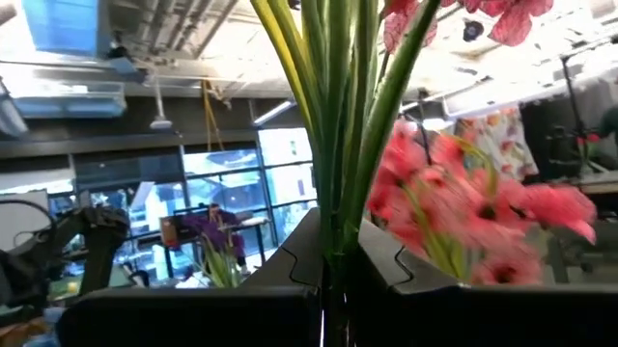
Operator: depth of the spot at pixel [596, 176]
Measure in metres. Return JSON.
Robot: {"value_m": 2.39}
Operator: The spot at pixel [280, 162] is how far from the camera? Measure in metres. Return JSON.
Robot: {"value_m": 5.12}
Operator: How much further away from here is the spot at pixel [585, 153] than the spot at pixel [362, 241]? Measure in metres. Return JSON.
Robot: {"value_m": 2.70}
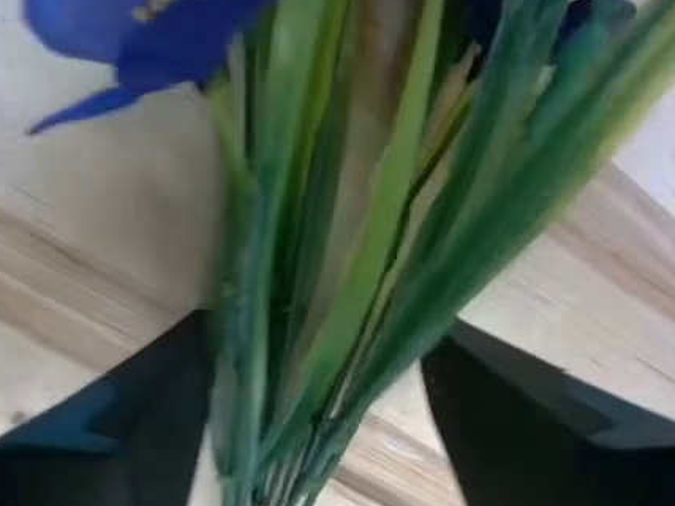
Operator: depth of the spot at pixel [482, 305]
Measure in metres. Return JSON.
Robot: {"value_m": 0.11}
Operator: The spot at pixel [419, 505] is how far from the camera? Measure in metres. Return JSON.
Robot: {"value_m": 0.13}
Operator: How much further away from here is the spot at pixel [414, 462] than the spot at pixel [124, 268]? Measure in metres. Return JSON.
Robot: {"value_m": 0.03}
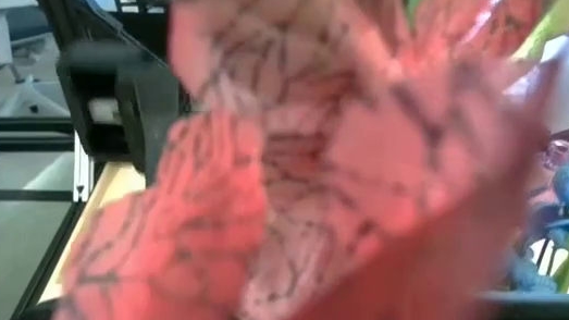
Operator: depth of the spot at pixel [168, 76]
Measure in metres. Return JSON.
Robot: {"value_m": 0.14}
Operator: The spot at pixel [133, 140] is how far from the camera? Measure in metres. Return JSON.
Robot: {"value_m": 0.16}
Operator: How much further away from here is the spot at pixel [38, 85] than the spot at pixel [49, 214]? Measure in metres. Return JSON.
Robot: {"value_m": 0.61}
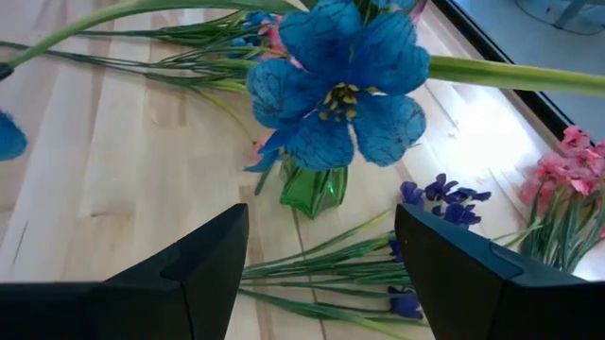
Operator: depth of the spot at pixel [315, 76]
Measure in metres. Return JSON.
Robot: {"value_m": 0.08}
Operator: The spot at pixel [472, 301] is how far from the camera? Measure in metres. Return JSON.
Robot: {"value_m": 0.07}
